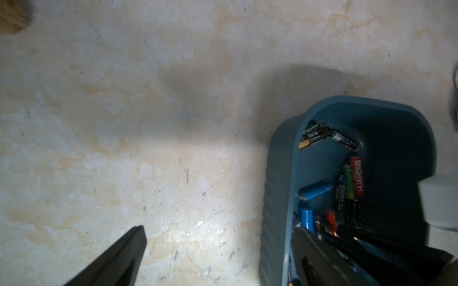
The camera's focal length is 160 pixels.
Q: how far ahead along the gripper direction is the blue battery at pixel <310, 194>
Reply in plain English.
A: 8.8 centimeters in the pointing direction.
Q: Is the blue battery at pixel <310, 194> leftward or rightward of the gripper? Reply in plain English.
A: It's right for the blue battery at pixel <310, 194>.
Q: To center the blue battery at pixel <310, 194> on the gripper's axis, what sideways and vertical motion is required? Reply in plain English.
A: It's 10.8 centimeters right and 5.5 centimeters down.
